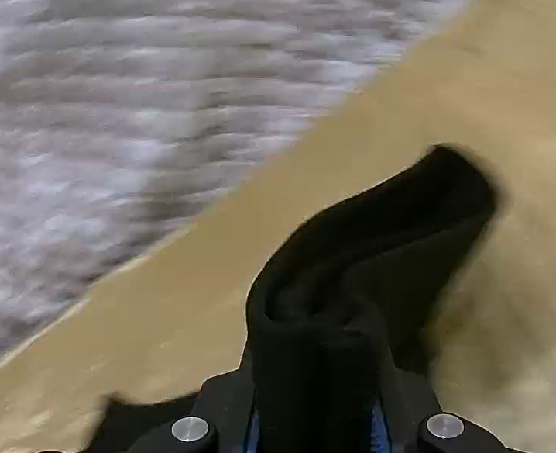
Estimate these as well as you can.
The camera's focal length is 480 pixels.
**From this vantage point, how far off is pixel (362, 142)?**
380 millimeters

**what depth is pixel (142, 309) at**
442 millimeters

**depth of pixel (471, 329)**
199 millimeters

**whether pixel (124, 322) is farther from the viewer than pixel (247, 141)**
no

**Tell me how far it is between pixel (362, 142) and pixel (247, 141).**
204 millimeters

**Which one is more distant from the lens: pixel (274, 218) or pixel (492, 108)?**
pixel (274, 218)

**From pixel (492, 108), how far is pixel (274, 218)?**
195 millimeters

